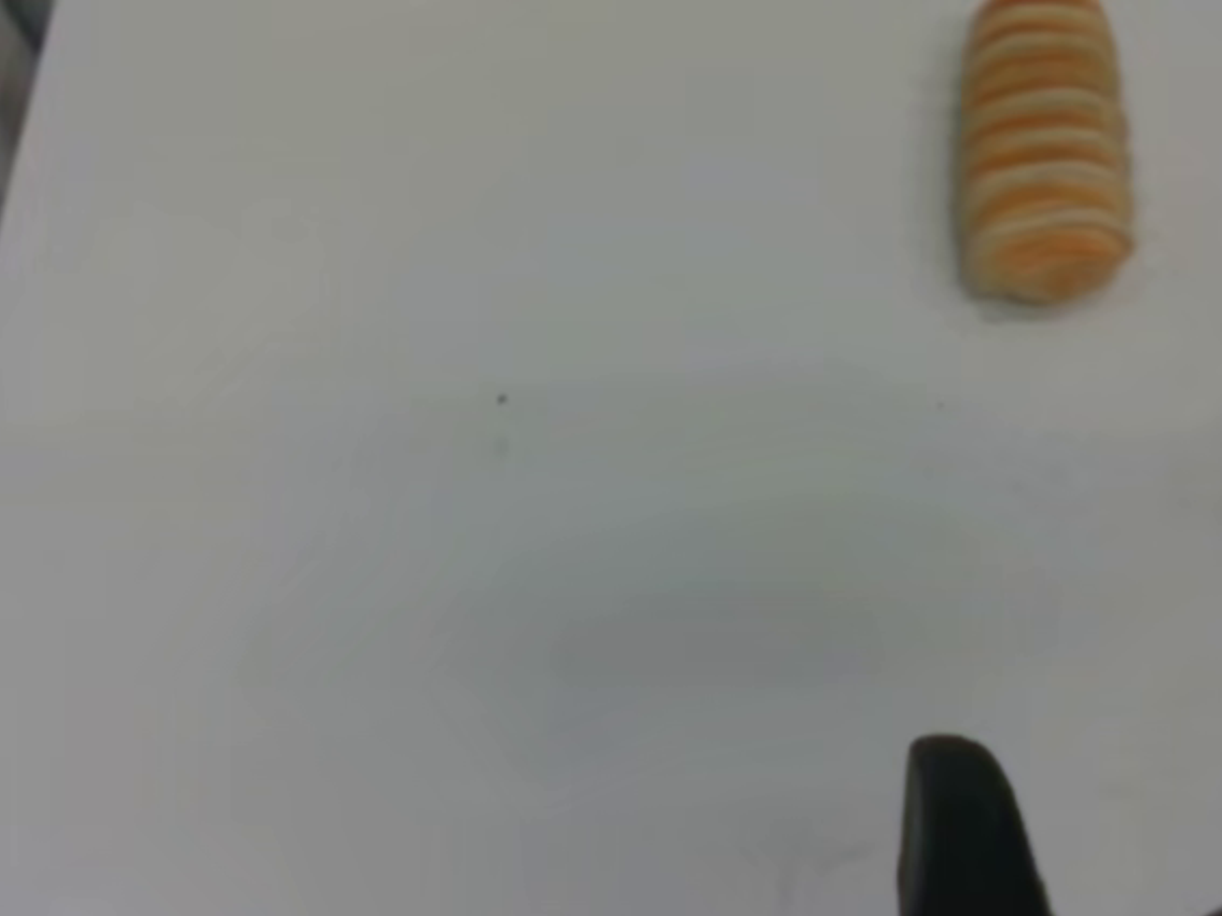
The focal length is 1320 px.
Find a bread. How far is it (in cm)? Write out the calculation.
Pixel: (1042, 136)
Endpoints: (962, 150), (1126, 150)
Apparent span = 1126 − 962 = 164 px
Real span ≈ 5.9 cm
Distance = focal length × real span / apparent span = 1320 × 5.9 / 164 = 47.5 cm
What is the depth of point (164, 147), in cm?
55.6
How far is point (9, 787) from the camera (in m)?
0.436
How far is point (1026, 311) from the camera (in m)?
0.501
